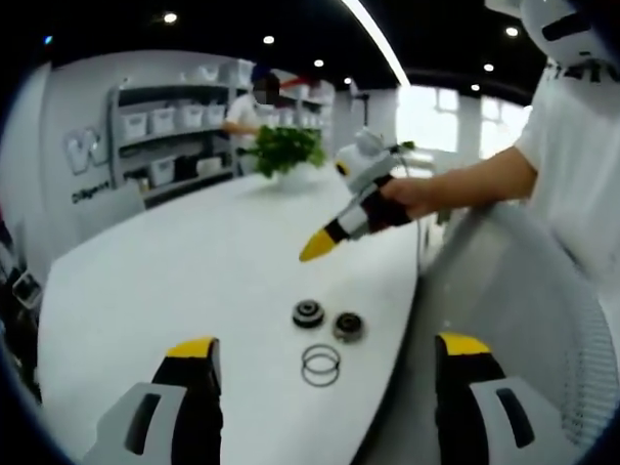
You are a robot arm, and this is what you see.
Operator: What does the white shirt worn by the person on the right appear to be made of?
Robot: The shirt appears to be made of fabric.
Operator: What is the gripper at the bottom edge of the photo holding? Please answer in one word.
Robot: Nothing
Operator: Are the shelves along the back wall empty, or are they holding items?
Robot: The shelves are holding items.
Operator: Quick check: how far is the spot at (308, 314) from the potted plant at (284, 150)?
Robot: 0.751 metres
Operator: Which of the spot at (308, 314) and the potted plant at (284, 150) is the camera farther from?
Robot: The potted plant
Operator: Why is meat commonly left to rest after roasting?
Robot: Resting allows the juices to redistribute, so that the meat stays moist when it is carved.
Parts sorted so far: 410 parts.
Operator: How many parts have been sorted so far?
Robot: A total of 410 parts have been sorted so far.
